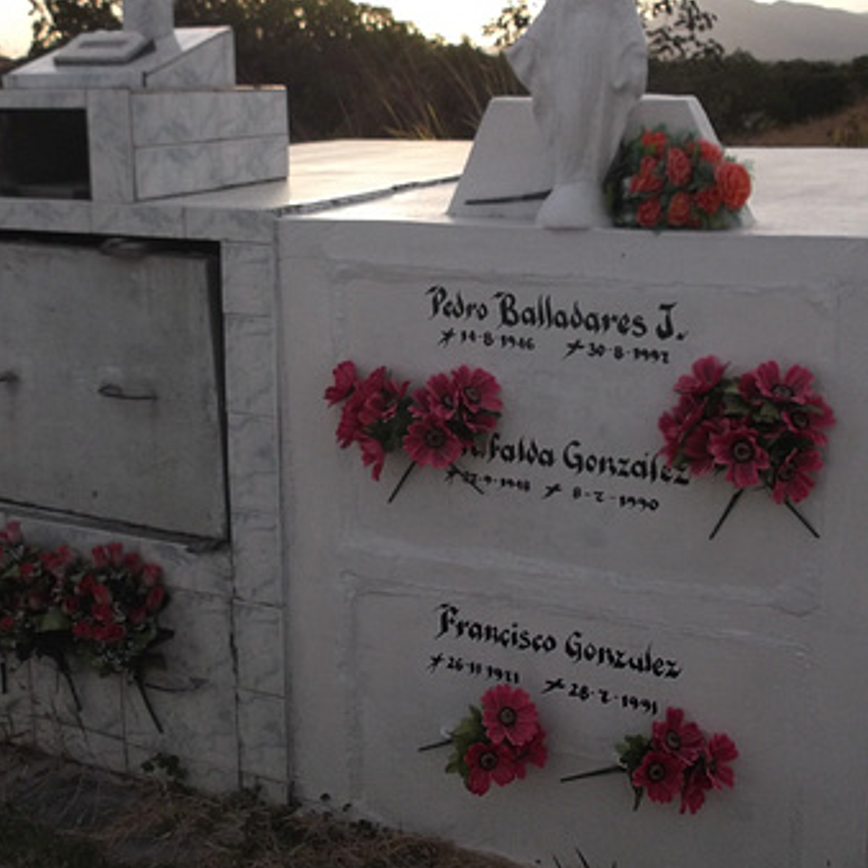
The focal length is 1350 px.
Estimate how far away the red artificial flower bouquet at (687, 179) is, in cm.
327.5
